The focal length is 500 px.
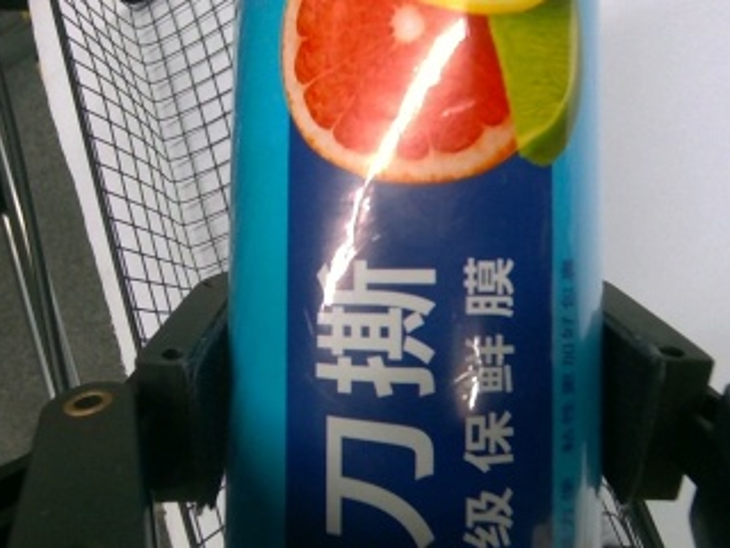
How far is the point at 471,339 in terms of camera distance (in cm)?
6.3

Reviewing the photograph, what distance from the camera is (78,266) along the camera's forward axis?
1056 mm

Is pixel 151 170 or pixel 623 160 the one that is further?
pixel 151 170

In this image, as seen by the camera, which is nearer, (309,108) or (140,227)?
(309,108)

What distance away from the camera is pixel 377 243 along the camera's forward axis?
0.064 m

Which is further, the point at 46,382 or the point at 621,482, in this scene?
the point at 46,382

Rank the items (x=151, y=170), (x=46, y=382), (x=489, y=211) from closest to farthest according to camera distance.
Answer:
(x=489, y=211)
(x=151, y=170)
(x=46, y=382)

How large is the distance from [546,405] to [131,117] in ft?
0.880

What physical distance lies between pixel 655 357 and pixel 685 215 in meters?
0.176

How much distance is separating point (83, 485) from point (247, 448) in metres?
0.022

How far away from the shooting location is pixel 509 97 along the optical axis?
6.3cm

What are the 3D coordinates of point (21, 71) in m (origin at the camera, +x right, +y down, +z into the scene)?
(-0.814, -0.479, 1.135)

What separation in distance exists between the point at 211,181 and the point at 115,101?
0.064m

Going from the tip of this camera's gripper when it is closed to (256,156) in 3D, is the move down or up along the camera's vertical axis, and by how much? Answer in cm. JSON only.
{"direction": "up", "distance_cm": 2.4}

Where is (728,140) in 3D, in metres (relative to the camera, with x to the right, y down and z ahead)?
(0.153, -0.056, 0.212)

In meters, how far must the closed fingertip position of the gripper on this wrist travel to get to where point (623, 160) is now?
0.164

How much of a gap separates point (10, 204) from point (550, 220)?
1.400m

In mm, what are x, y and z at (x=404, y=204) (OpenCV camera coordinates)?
(5, -9, 64)

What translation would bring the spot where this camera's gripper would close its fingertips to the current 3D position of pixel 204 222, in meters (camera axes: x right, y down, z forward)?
(-0.095, -0.036, 0.157)

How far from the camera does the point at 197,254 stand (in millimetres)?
270

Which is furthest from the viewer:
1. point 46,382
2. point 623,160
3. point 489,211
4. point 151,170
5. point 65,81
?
point 46,382

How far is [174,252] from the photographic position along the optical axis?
10.01 inches

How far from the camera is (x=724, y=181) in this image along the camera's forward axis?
0.211m

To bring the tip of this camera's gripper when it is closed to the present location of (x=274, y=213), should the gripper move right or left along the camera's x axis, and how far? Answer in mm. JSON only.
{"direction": "left", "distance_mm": 18}

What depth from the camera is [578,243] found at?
66 mm

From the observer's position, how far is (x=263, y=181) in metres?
0.069
